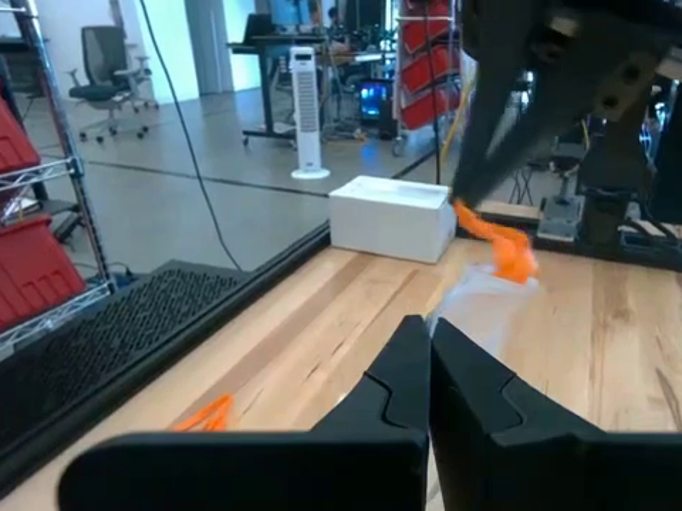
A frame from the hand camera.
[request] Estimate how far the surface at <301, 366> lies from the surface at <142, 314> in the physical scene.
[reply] approximately 47.8 centimetres
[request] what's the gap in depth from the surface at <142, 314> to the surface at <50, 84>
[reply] approximately 26.3 centimetres
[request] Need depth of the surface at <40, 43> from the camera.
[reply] approximately 103.0 centimetres
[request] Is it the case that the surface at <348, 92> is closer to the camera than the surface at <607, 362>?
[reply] no
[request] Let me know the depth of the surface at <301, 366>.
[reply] approximately 43.5 centimetres
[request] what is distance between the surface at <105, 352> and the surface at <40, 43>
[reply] approximately 73.0 centimetres
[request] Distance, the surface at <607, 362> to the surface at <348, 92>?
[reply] approximately 486.0 centimetres
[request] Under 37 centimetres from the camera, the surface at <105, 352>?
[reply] no
